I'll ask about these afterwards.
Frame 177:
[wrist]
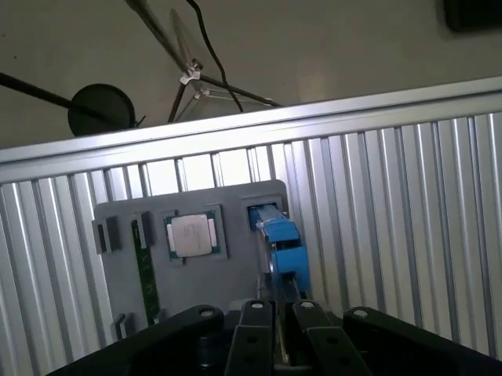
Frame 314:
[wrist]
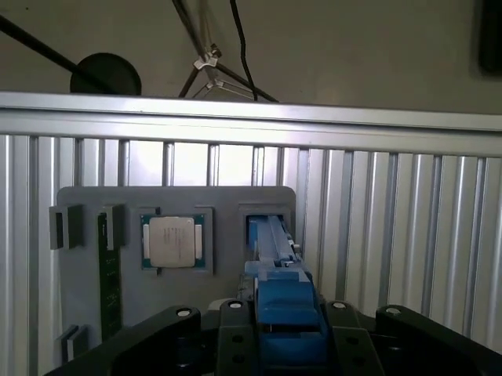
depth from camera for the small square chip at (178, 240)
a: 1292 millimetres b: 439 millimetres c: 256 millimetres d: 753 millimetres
c: 256 millimetres
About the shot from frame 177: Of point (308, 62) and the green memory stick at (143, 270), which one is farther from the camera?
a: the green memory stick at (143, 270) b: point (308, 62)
b: point (308, 62)
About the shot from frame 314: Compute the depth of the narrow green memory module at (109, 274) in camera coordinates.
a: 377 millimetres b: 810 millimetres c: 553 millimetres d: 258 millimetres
d: 258 millimetres
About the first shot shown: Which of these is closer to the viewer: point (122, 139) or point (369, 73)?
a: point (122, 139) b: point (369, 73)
a: point (122, 139)
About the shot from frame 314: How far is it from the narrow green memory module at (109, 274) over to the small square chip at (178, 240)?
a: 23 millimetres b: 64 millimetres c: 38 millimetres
b: 64 millimetres
